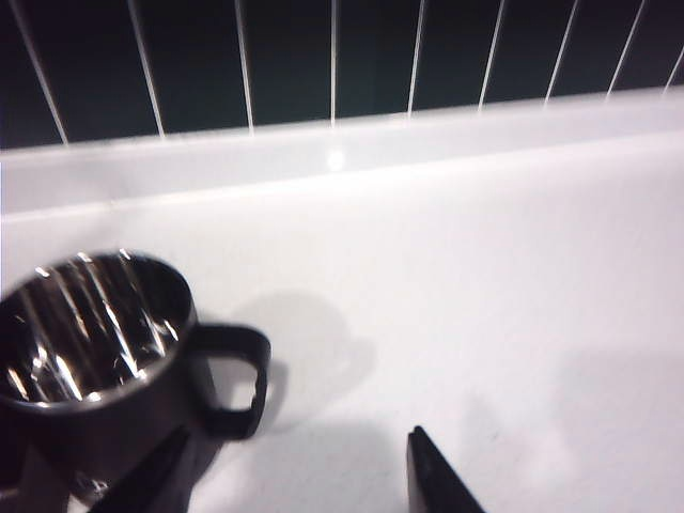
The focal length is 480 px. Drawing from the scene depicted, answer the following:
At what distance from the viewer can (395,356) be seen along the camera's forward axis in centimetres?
32.4

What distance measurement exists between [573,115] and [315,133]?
0.278m

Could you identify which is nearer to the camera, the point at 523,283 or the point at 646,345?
the point at 646,345

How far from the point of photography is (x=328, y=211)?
44.5cm

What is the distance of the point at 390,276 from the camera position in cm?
38.2

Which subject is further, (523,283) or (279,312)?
(523,283)

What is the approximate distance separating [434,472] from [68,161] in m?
0.421

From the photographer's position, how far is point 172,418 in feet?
0.687

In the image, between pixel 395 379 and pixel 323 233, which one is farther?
pixel 323 233

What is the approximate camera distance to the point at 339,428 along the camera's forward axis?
0.935 ft

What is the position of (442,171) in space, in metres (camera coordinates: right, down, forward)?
(0.098, -0.086, 0.502)

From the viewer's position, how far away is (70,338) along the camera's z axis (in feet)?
0.775

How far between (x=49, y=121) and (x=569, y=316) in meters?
0.432

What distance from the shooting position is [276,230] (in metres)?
0.422

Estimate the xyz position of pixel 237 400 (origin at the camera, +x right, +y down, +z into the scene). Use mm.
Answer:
(-67, 89, 297)

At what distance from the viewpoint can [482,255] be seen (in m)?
0.404

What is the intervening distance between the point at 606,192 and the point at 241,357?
1.368ft
